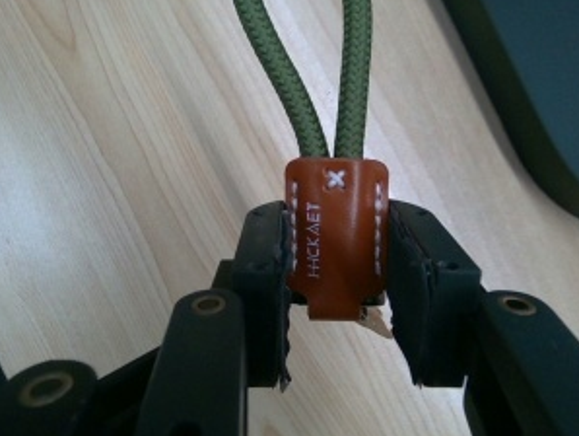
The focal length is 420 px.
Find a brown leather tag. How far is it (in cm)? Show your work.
Location: (337, 187)
Endpoints: (337, 158), (337, 318)
Size in pixels = 318 − 158 = 160 px
Real size ≈ 3.5 cm
Depth = focal length × real size ÷ size in pixels = 420 × 3.5 ÷ 160 = 9.2 cm
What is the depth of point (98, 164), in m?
0.211
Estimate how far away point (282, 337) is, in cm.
7.8
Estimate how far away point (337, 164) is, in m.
0.088
